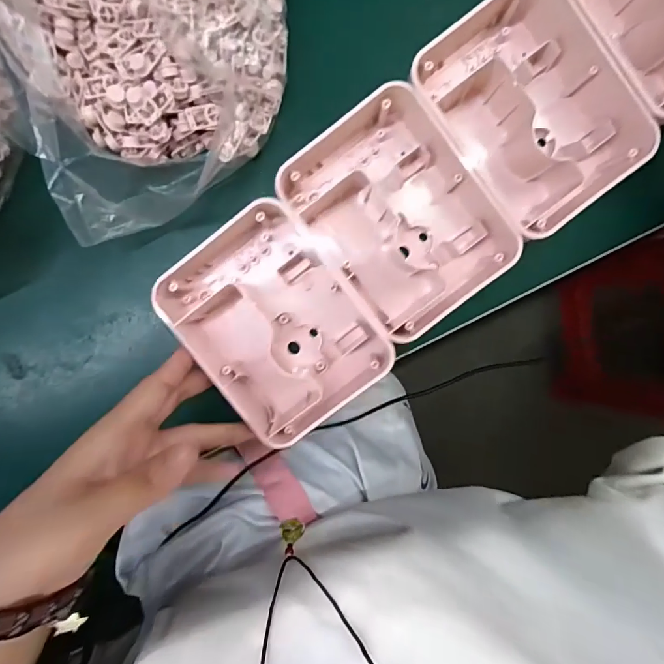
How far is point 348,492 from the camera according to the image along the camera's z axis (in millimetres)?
391

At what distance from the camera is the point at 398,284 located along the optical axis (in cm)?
28.2

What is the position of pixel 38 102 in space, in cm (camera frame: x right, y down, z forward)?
(-16.6, -13.0, 23.7)

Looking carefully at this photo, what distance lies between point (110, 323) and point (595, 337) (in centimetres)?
89.6

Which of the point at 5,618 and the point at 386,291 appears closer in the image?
the point at 5,618

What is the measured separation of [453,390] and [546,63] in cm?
68.7

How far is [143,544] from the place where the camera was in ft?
1.379

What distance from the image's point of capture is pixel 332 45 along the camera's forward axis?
349 millimetres

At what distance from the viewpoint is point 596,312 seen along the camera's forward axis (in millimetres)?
843

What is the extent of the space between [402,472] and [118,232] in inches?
12.88

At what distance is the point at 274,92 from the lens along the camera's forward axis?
10.24 inches

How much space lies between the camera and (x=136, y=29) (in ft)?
0.808

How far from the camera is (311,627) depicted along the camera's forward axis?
0.221 m

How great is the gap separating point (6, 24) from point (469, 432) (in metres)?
0.862

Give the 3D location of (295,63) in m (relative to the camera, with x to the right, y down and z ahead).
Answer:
(-0.030, -0.222, 0.346)

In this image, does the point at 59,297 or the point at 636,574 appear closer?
the point at 636,574

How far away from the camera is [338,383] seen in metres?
0.289

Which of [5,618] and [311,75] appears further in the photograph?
[311,75]

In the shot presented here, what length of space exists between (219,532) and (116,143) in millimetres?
313

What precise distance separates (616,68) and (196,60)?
0.790 feet

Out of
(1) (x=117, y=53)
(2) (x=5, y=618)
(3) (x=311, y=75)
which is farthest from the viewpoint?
(3) (x=311, y=75)

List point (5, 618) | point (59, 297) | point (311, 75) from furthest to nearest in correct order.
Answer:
point (311, 75), point (59, 297), point (5, 618)

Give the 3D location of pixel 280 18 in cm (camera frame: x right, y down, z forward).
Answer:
(-3.1, -18.9, 25.2)
